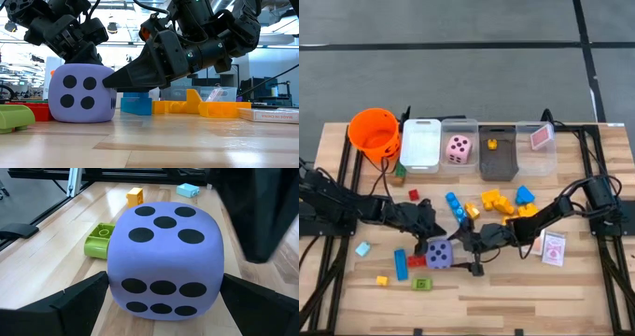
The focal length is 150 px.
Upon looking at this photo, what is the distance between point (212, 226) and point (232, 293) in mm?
44

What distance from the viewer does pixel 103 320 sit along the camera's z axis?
139 millimetres

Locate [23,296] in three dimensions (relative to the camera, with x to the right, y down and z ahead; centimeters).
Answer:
(-13.3, 4.6, 15.9)

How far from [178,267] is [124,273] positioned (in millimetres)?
34

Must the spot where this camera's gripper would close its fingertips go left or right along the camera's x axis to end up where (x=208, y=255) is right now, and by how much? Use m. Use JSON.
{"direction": "right", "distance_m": 0.024}

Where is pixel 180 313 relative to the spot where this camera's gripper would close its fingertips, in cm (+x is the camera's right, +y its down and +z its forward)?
(1.3, 2.7, 0.6)

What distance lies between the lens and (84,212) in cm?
29.4

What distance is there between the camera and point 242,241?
10.1cm

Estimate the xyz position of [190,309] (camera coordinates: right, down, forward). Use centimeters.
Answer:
(2.9, 4.1, 11.0)

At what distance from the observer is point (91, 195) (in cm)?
35.4

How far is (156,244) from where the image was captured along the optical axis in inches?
3.60

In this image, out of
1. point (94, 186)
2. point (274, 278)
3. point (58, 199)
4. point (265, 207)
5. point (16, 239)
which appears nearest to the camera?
point (265, 207)

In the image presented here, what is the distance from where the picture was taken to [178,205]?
0.12 metres

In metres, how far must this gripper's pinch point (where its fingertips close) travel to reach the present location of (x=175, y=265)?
0.02

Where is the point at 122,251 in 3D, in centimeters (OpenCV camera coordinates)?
(-1.7, -0.1, 9.3)

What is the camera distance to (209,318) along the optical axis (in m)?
0.14

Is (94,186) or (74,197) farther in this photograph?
(94,186)

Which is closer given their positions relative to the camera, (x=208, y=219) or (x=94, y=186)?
(x=208, y=219)

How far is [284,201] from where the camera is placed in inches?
3.48

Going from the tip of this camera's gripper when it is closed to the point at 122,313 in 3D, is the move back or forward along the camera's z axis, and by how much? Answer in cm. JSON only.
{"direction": "forward", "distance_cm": 3.5}

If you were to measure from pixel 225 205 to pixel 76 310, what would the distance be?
0.12 metres

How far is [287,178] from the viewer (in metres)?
0.09

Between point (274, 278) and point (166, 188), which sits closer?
point (274, 278)

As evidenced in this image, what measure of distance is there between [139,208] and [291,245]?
0.22 metres

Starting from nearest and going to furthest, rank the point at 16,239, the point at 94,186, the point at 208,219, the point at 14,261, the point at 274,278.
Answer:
1. the point at 208,219
2. the point at 274,278
3. the point at 14,261
4. the point at 16,239
5. the point at 94,186

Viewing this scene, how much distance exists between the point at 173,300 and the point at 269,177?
3.71 inches

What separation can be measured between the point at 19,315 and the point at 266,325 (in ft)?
0.31
